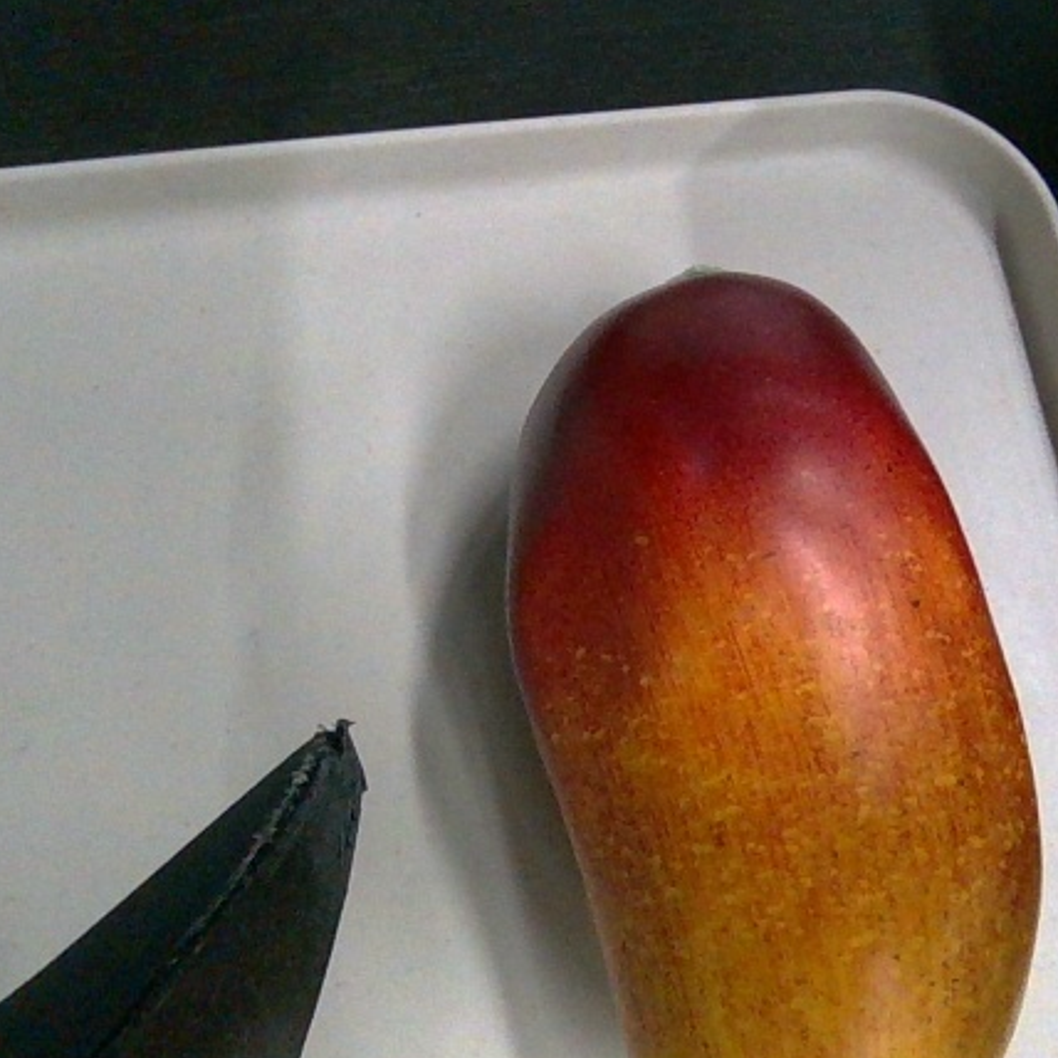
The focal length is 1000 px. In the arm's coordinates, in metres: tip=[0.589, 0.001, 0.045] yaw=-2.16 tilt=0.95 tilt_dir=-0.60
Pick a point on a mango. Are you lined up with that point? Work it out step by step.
Mango: at (767, 693)
Going straight down, the gripper lands at: (749, 750)
Offset right in the image ≈ 0.002 m
Offset up in the image ≈ 0.006 m
Image right, in the arm's axes = (cos(yaw), sin(yaw)) = (cos(-2.16), sin(-2.16)) = (-0.556, -0.831)
Image up, in the arm's axes = (-sin(yaw), cos(yaw)) = (0.831, -0.556)
Move = offset right × image right + offset up × image up = 0.002 × (-0.556, -0.831) + 0.006 × (0.831, -0.556) = (0.004, -0.005) m
Target = tip + move = (0.589, 0.001) + (0.004, -0.005) = (0.593, -0.004) m
Length of the move = √(0.004² + (-0.005)²) = 0.006 m
Lined up (within 0.02 m)? 0.006 < 0.02, so yes
